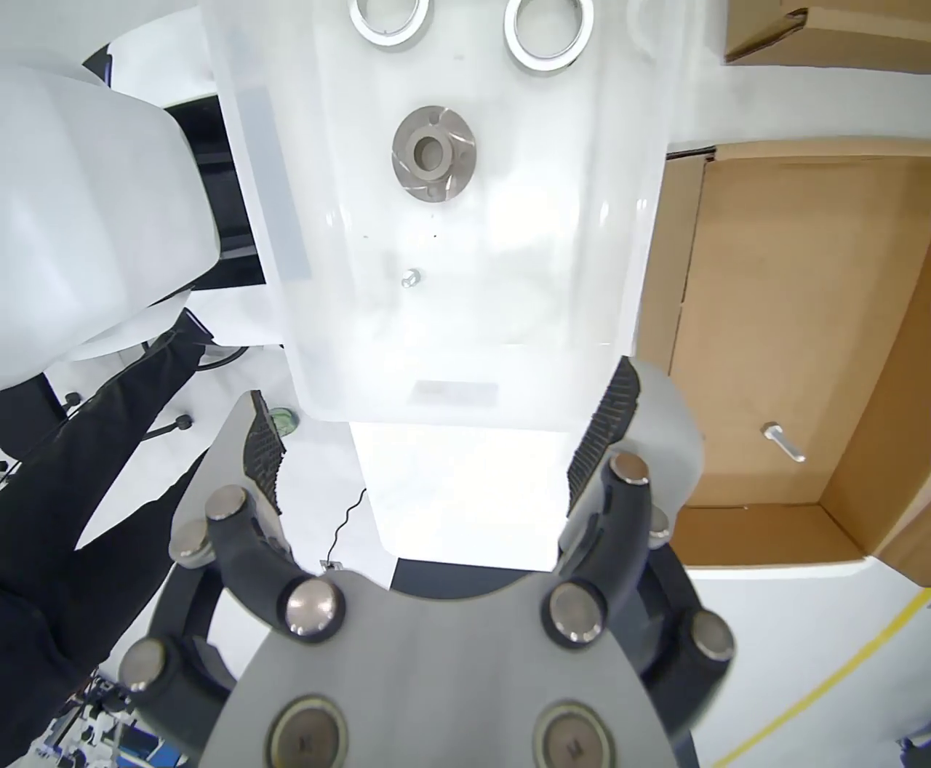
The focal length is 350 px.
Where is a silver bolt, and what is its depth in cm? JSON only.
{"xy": [784, 442], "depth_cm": 26.6}
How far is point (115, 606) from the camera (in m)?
0.66
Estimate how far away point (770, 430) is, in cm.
27.8
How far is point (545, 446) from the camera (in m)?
0.33
